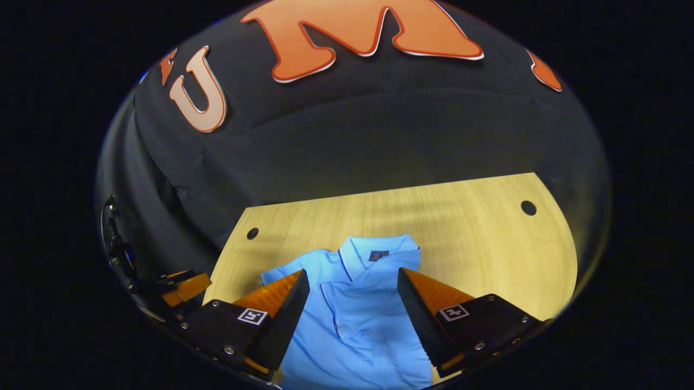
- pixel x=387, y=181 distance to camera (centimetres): 44.4
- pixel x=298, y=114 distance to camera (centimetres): 28.4
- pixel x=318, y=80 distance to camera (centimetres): 22.2
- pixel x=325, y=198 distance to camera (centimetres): 54.0
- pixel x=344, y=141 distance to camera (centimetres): 33.9
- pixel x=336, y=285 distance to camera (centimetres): 31.5
